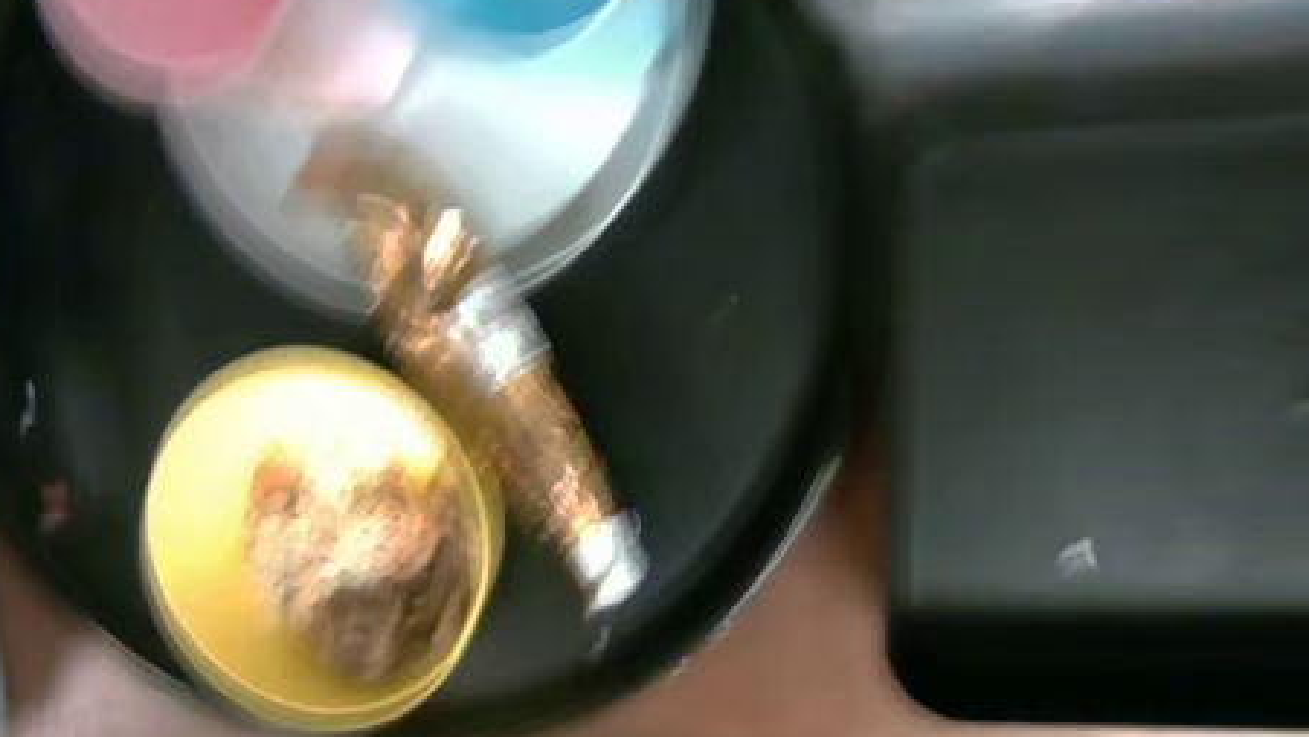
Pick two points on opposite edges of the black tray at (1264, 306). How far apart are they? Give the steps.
Actual span ≈ 20.1 cm
Opposite edges: (1262, 71), (1262, 723)
Apparent span = 723 - 71 = 652 px
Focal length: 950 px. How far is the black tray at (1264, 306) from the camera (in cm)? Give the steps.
Distance from the camera = focal length · actual span / apparent span = 950 · 20.1 / 652 = 29.3 cm
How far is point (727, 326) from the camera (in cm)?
32.0
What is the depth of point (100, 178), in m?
0.35
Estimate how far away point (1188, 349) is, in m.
0.30
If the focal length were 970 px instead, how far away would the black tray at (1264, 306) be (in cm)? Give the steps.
Distance from the camera = focal length · actual span / apparent span = 970 · 20.1 / 652 = 29.9 cm
